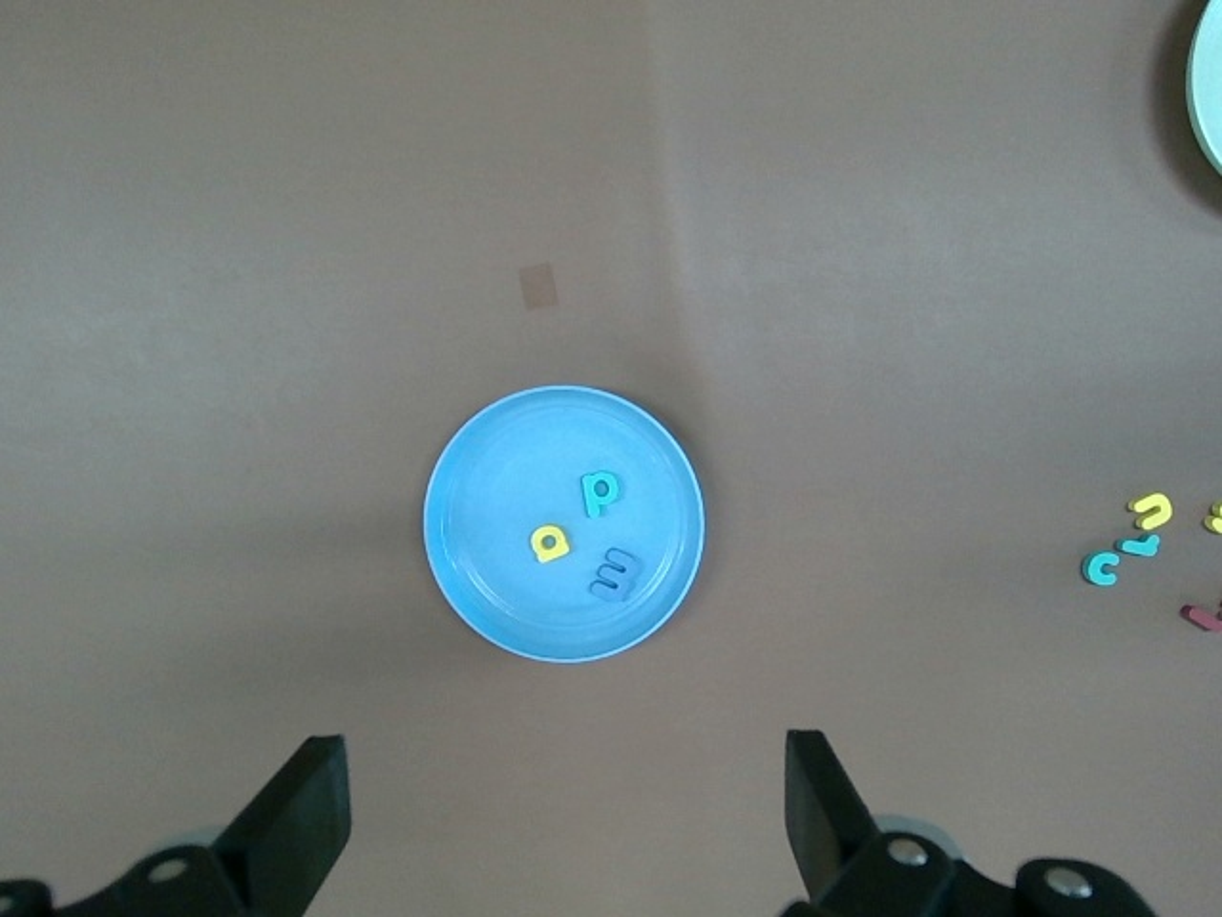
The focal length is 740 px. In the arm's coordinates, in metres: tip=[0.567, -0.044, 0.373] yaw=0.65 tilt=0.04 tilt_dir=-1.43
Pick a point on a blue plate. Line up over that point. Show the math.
Blue plate: pixel (478, 574)
Where the gripper would land: (614, 489)
Offset right in the picture ≈ -0.101 m
Offset up in the picture ≈ -0.062 m
Picture right, in the arm's axes = (cos(yaw), sin(yaw)) = (cos(0.65), sin(0.65)) = (0.796, 0.605)
Picture up, in the arm's axes = (-sin(yaw), cos(yaw)) = (-0.605, 0.796)
Move = offset right · picture right + offset up · picture up = -0.101 · (0.796, 0.605) + (-0.062) · (-0.605, 0.796) = (-0.043, -0.110) m
Goal = tip + move = (0.567, -0.044) + (-0.043, -0.110) = (0.524, -0.154) m
Length of the move = √((-0.043)² + (-0.110)²) = 0.118 m
Lined up to begin with (within 0.02 m)? 0.118 ≥ 0.02, so no
